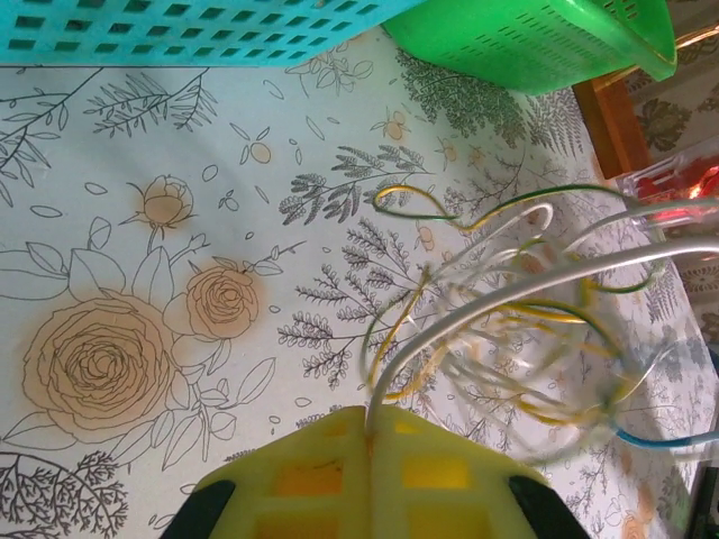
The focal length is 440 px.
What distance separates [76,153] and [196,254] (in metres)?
0.047

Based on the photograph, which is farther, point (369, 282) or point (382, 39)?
point (382, 39)

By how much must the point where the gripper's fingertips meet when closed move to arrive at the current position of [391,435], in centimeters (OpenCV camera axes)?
(0.3, -0.5, -1.6)

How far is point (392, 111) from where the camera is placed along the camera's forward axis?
245mm

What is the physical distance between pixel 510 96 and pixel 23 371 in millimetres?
355

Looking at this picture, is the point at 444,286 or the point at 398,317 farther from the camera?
the point at 444,286

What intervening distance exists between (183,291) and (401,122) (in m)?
0.158

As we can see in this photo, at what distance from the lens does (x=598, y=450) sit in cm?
30.3

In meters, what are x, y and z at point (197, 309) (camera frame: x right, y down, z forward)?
(-0.057, 0.013, 0.149)

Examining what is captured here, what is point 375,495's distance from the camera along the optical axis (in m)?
0.060

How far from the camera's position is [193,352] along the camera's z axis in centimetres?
14.5

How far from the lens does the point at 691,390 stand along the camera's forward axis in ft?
1.522

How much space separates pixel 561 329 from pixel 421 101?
0.184m

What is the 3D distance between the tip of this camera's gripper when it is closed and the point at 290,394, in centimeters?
7.7

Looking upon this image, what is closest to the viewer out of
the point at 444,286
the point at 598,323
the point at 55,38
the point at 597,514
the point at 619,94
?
the point at 55,38

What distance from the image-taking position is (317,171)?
198 millimetres

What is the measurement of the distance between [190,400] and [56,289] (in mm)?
51

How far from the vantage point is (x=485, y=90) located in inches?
12.70

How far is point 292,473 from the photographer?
72 millimetres

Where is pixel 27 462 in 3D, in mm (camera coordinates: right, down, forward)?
(-87, 49, 112)

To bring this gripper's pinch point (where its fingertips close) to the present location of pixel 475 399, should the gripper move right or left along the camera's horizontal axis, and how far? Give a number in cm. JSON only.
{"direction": "right", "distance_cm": 5.8}

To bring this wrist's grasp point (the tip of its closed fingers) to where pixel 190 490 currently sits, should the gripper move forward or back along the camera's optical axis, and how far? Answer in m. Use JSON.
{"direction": "forward", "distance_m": 0.040}

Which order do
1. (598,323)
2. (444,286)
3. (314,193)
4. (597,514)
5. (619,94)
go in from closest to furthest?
1. (314,193)
2. (444,286)
3. (597,514)
4. (598,323)
5. (619,94)

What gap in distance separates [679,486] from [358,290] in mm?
379

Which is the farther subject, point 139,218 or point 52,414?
point 139,218

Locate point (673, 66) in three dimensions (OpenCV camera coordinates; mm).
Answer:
(211, -139, 295)

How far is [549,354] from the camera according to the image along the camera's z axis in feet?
0.955
